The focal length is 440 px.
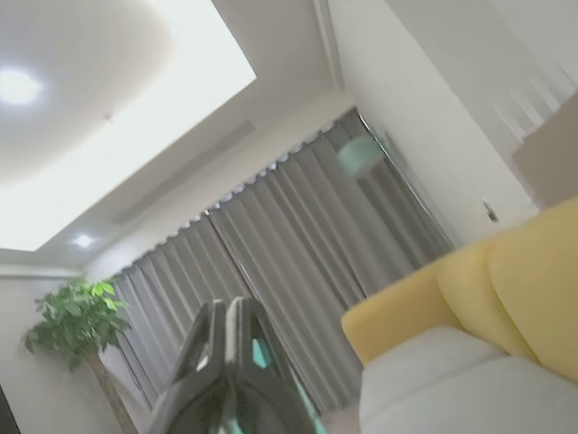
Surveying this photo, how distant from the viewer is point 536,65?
65.91 inches

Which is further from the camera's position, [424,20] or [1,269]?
[1,269]

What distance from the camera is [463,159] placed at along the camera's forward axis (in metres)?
2.088

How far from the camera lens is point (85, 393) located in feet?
10.180

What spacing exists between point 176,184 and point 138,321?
51.69 inches

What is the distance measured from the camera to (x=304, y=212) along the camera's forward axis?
12.090 feet

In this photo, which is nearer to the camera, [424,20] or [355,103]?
[424,20]

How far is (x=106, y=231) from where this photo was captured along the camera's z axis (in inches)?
149.69

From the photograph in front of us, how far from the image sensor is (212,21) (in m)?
2.631

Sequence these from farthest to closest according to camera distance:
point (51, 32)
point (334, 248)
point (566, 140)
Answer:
point (334, 248)
point (51, 32)
point (566, 140)

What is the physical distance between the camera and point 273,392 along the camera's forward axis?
0.226 ft

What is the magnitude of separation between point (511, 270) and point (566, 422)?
451 mm

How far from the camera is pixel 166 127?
3136 mm

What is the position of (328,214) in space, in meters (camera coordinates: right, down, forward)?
(0.312, -0.009, 3.641)

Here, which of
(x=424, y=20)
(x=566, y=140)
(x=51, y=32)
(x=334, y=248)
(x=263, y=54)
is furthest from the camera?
(x=334, y=248)

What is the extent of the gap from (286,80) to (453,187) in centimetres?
149.9

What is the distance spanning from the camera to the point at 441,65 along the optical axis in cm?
175.0

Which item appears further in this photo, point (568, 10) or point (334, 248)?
point (334, 248)

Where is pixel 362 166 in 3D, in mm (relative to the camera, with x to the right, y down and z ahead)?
(485, -327, 3137)

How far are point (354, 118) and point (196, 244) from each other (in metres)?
1.677

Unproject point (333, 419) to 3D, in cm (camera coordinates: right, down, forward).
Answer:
(32.3, 144.2, 303.0)

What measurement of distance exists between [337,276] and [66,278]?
8.090 ft

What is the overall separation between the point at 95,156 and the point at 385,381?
2.448 metres
